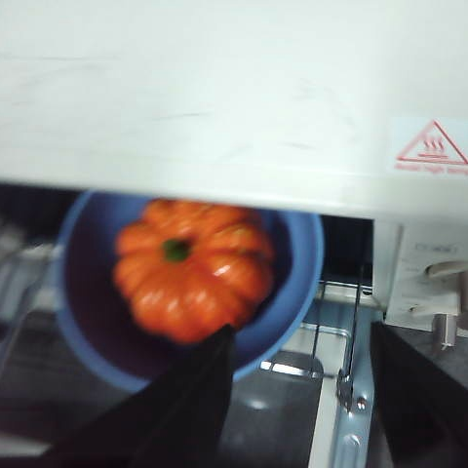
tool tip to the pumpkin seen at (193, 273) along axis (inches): 3.2
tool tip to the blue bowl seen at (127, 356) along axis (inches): 2.8
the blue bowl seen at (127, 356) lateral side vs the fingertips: left
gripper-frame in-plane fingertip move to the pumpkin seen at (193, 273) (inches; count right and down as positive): -2.0, 0.8
